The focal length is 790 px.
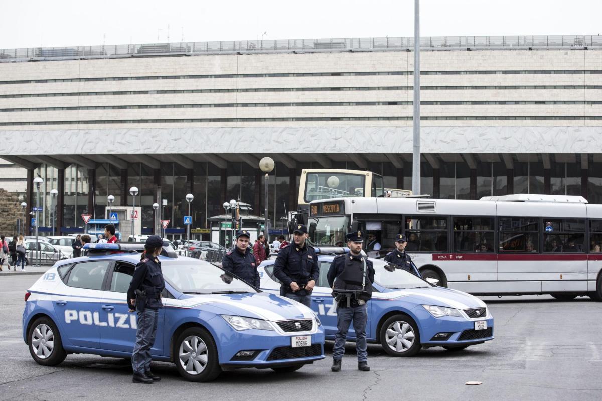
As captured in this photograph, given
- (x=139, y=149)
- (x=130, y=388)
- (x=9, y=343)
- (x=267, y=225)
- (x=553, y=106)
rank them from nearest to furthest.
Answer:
(x=130, y=388), (x=9, y=343), (x=267, y=225), (x=139, y=149), (x=553, y=106)

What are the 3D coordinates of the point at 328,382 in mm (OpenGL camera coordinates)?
(301, -2010, -8703)

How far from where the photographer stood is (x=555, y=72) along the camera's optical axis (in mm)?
77875

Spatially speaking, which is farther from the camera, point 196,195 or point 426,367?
point 196,195

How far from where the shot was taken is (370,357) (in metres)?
11.1

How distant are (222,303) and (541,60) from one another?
7507cm

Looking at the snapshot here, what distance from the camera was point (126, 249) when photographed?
990cm

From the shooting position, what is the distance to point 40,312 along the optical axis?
9875mm

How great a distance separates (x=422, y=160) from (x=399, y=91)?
15.9 m

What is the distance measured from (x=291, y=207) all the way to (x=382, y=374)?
6086 cm

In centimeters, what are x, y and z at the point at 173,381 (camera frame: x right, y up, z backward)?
(-140, -200, -872)

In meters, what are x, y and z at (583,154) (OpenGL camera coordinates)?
(21.88, 3.56, -61.22)

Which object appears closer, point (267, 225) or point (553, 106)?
point (267, 225)

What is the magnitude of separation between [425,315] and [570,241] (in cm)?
1276

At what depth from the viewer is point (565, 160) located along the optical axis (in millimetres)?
63688

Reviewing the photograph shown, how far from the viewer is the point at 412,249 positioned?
67.9 ft

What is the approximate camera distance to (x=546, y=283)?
21.6 metres

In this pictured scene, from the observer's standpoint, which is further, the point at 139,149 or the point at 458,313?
the point at 139,149

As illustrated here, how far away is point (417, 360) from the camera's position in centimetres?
1065

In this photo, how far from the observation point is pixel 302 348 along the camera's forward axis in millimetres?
8688

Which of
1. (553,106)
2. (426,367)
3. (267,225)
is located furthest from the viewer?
(553,106)

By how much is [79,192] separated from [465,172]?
35.8 metres

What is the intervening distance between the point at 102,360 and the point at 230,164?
6118 cm
